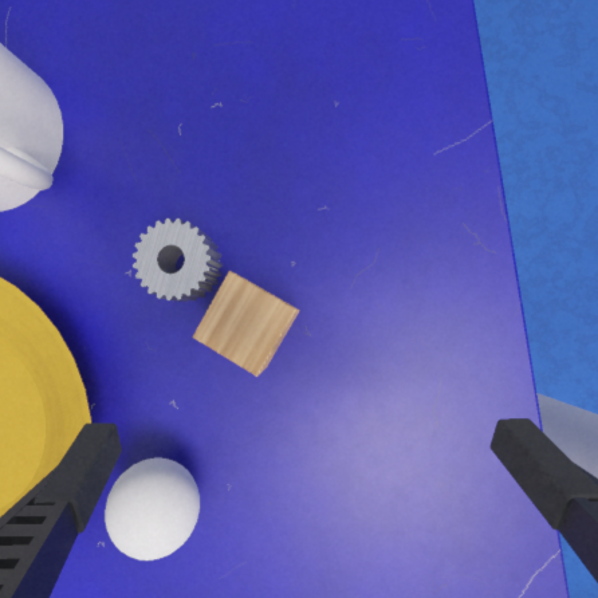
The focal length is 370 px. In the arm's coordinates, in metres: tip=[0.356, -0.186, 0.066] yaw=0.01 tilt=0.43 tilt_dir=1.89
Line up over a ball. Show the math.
Ball: pixel (152, 508)
Where the gripper would land: (310, 376)
Gap right in the image: about -0.067 m
Gap up in the image: about -0.050 m
Image right, in the arm's axes = (cos(yaw), sin(yaw)) = (cos(0.01), sin(0.01)) = (1.000, 0.010)
Image up, in the arm's axes = (-sin(yaw), cos(yaw)) = (-0.010, 1.000)
Move = gap right * image right + gap up * image up = -0.067 * (1.000, 0.010) + (-0.050) * (-0.010, 1.000) = (-0.067, -0.051) m
New position = tip + move = (0.356, -0.186) + (-0.067, -0.051) = (0.289, -0.237) m
Length of the move = sqrt((-0.067)^2 + (-0.051)^2) = 0.084 m
Lined up to begin with (within 0.02 m)? 0.084 >= 0.02, so no
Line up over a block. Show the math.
Block: pixel (246, 323)
Where the gripper would land: (310, 376)
Gap right in the image: about -0.026 m
Gap up in the image: about 0.027 m
Image right, in the arm's axes = (cos(yaw), sin(yaw)) = (cos(0.01), sin(0.01)) = (1.000, 0.010)
Image up, in the arm's axes = (-sin(yaw), cos(yaw)) = (-0.010, 1.000)
Move = gap right * image right + gap up * image up = -0.026 * (1.000, 0.010) + 0.027 * (-0.010, 1.000) = (-0.026, 0.027) m
New position = tip + move = (0.356, -0.186) + (-0.026, 0.027) = (0.330, -0.159) m
Length of the move = sqrt((-0.026)^2 + 0.027^2) = 0.037 m
Lined up to begin with (within 0.02 m)? 0.037 >= 0.02, so no
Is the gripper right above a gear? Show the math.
Gear: pixel (166, 255)
Where the gripper would land: (310, 376)
Gap right in the image: about -0.068 m
Gap up in the image: about 0.061 m
Image right, in the arm's axes = (cos(yaw), sin(yaw)) = (cos(0.01), sin(0.01)) = (1.000, 0.010)
Image up, in the arm's axes = (-sin(yaw), cos(yaw)) = (-0.010, 1.000)
Move = gap right * image right + gap up * image up = -0.068 * (1.000, 0.010) + 0.061 * (-0.010, 1.000) = (-0.069, 0.060) m
New position = tip + move = (0.356, -0.186) + (-0.069, 0.060) = (0.287, -0.126) m
Length of the move = sqrt((-0.069)^2 + 0.060^2) = 0.091 m
Lined up (within 0.02 m)? 0.091 >= 0.02, so no
